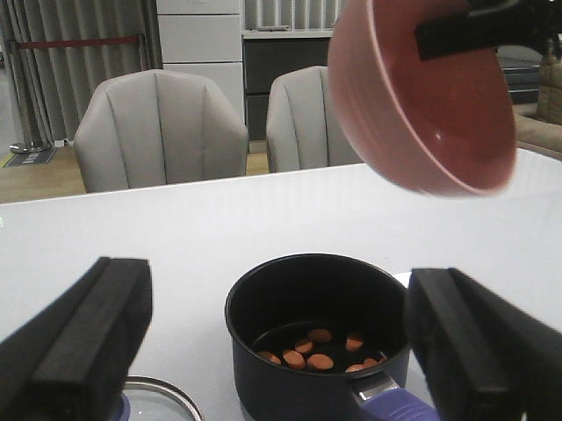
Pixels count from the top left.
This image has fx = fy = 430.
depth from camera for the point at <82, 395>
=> 68 millimeters.
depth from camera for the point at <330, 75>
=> 225 millimeters.
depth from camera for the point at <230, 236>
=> 681 millimeters.
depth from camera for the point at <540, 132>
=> 1500 millimeters.
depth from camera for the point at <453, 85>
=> 276 millimeters.
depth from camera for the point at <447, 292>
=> 93 millimeters.
